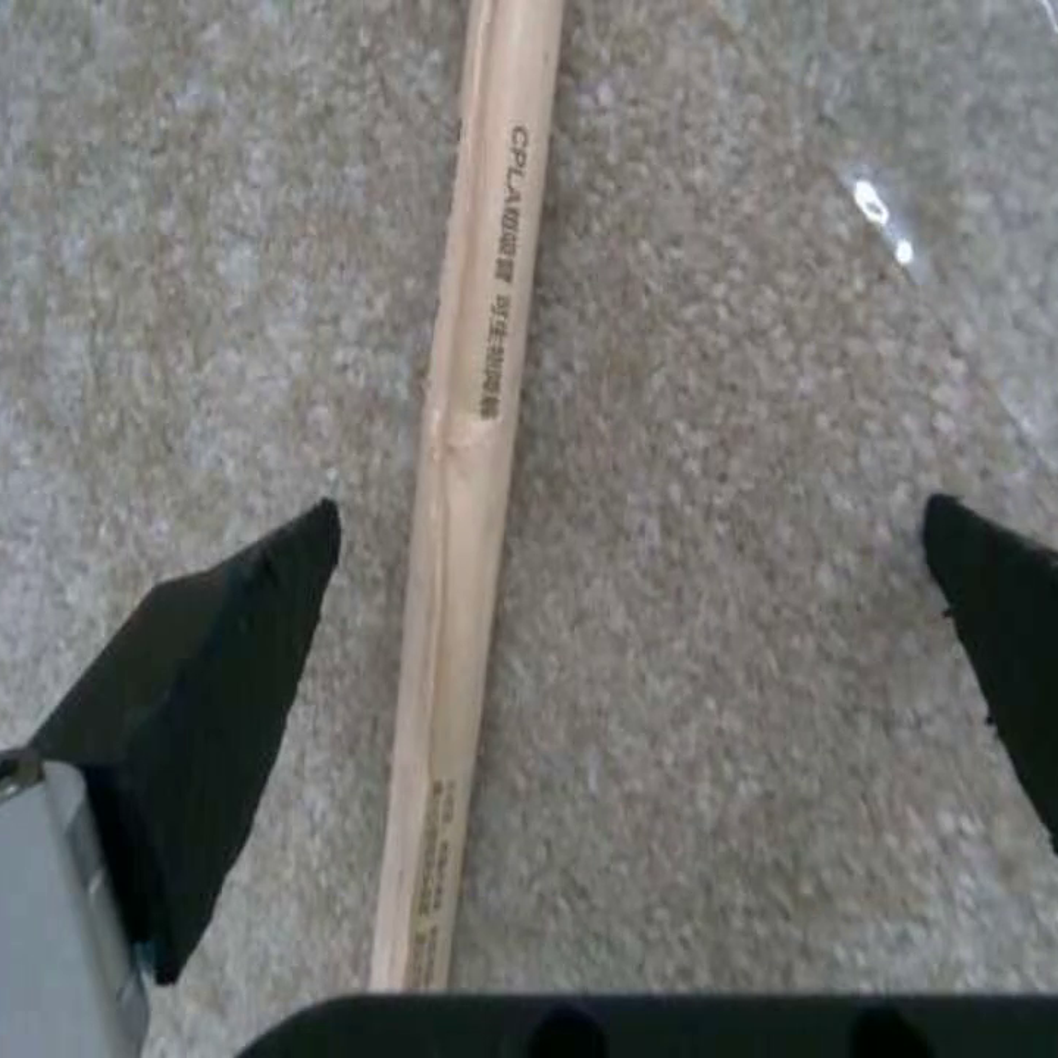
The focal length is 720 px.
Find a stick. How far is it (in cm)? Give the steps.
Position in the image: (503, 105)
Opposite edges: (417, 489), (506, 499)
Size in pixels = sqrt((506 - 417)^2 + (499 - 489)^2) = 90 px
Actual size ≈ 1.5 cm
Depth = focal length * actual size / size in pixels = 720 * 1.5 / 90 = 12.0 cm
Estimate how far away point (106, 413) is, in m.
0.147
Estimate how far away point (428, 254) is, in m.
0.131
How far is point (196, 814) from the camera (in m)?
0.082
